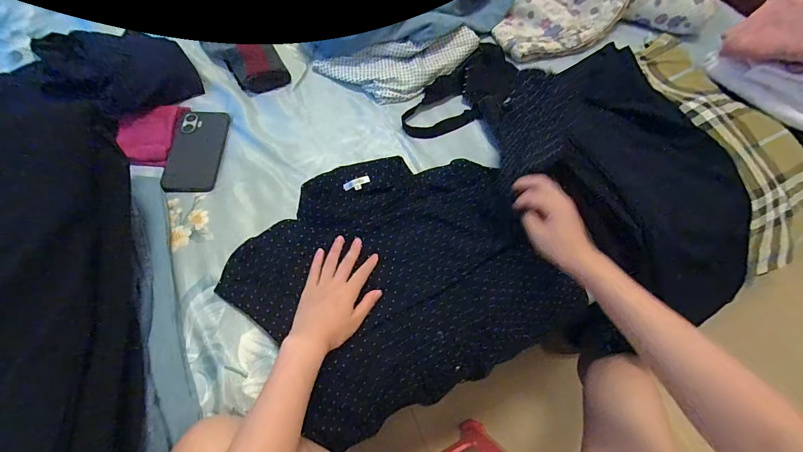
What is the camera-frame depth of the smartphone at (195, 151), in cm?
60.1
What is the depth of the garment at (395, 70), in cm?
68.5
